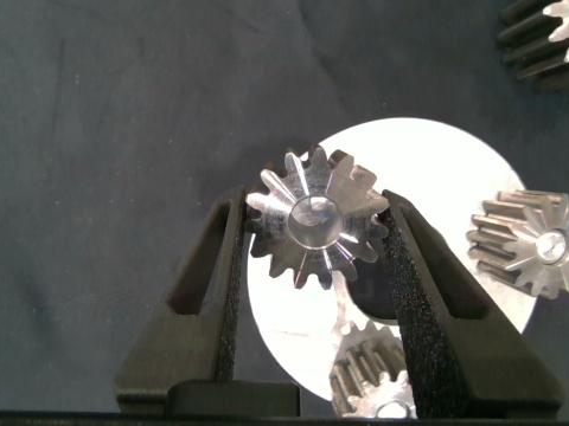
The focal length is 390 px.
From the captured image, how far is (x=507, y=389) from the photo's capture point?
6.5 cm

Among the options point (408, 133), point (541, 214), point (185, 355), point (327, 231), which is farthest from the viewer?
point (408, 133)

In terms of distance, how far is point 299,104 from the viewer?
6.77 inches

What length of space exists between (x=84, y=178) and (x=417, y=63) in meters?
0.158

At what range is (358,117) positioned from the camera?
0.175m

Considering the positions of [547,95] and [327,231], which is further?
[547,95]

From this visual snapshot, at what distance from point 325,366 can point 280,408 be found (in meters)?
0.132

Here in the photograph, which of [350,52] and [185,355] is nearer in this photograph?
[185,355]

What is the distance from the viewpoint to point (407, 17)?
0.171 metres

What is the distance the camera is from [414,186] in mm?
176

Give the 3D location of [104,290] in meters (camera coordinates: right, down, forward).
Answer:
(-0.082, 0.036, 0.175)

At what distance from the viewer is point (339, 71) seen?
0.172 m

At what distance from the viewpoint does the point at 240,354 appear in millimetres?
184

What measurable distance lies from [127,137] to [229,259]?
10.5 centimetres

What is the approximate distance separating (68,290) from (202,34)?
129mm

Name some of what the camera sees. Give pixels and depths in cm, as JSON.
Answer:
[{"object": "smaller gear", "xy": [314, 219], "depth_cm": 11.2}]

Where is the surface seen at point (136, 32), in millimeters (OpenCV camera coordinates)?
(-63, -77, 162)

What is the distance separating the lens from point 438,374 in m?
0.078
